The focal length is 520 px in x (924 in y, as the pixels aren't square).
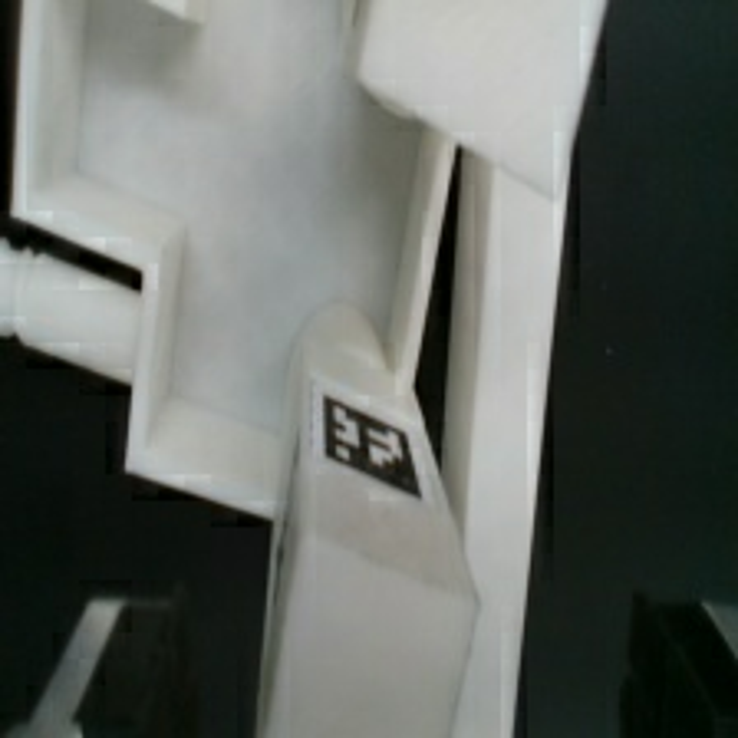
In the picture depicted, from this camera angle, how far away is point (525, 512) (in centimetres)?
15.0

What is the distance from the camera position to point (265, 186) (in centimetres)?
15.4

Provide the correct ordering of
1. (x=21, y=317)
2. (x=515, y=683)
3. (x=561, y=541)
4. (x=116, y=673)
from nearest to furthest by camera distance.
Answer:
(x=116, y=673)
(x=21, y=317)
(x=515, y=683)
(x=561, y=541)

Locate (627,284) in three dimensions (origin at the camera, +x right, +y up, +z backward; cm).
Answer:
(8.5, 1.5, -17.6)

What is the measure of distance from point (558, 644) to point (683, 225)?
0.095 meters

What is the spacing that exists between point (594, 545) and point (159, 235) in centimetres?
15.8

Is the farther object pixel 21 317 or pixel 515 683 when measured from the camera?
pixel 515 683

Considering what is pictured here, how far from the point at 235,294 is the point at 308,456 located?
2.92 inches

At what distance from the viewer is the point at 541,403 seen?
5.70 inches

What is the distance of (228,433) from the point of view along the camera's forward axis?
155 millimetres

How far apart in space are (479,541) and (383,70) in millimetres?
102

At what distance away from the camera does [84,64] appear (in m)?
0.144

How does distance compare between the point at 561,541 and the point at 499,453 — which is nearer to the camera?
the point at 499,453

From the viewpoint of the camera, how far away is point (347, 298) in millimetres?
160

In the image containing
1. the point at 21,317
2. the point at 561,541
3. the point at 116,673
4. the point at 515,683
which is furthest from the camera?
the point at 561,541

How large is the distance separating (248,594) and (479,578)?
8.0 centimetres

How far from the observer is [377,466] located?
0.334ft

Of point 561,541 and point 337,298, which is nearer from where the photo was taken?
point 337,298

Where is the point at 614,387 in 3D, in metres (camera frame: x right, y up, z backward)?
(0.084, -0.005, -0.182)

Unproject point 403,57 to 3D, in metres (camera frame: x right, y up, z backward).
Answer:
(0.004, 0.022, -0.067)

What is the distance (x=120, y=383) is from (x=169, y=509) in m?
0.028

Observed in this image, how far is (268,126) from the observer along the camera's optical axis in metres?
0.152

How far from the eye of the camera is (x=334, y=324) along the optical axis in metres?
0.146
